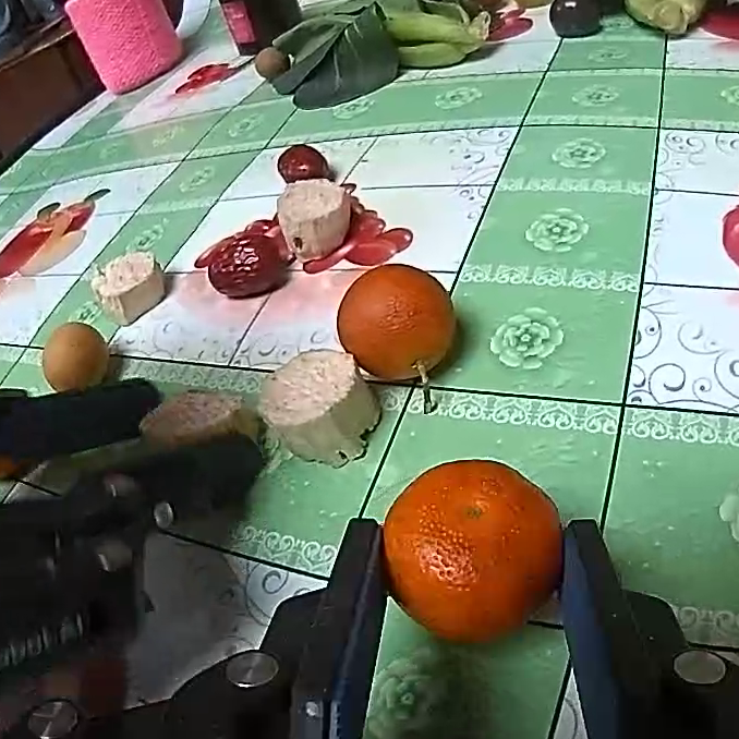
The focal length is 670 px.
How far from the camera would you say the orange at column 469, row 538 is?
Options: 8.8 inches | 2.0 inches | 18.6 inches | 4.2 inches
4.2 inches
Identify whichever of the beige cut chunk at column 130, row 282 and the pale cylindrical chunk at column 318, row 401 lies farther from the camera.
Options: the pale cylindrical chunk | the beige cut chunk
the beige cut chunk
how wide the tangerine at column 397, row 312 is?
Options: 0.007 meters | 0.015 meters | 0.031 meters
0.031 meters
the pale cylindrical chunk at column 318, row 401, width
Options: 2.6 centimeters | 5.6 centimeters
2.6 centimeters
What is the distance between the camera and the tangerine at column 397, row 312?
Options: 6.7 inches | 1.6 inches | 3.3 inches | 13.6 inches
6.7 inches
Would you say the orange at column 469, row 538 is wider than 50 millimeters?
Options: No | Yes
No
